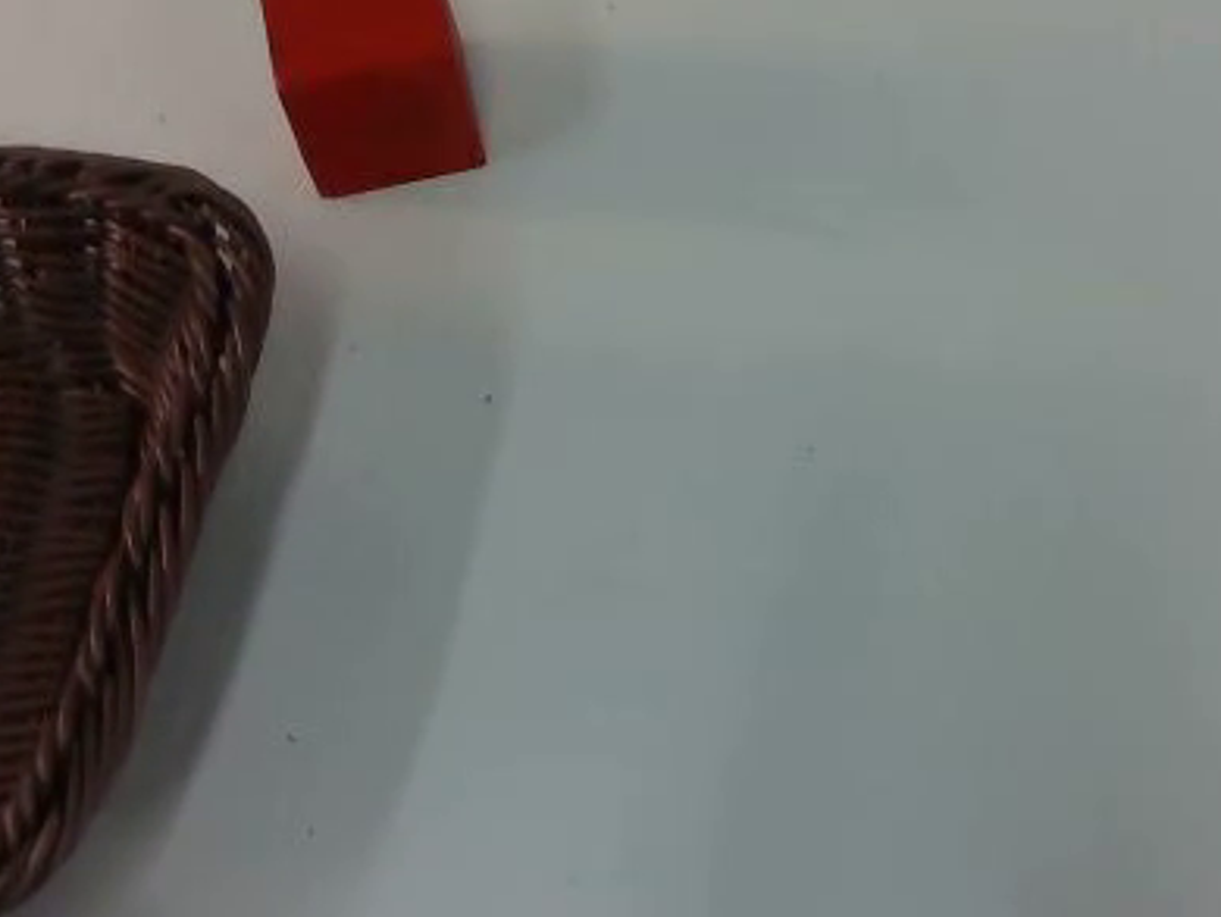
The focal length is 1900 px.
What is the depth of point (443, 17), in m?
0.515
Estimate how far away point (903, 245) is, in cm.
53.4
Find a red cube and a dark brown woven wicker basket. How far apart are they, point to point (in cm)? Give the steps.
Red cube: pixel (361, 20), depth ≈ 51.4 cm
Dark brown woven wicker basket: pixel (10, 333), depth ≈ 50.2 cm
Gap in the image plane ≈ 12.3 cm
Depth gap = 51.4 − 50.2 = 1.2 cm
Distance = √(gap in the image plane² + depth gap²) = √(12.3² + 1.2²) = 12.4 cm
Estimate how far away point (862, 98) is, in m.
0.558
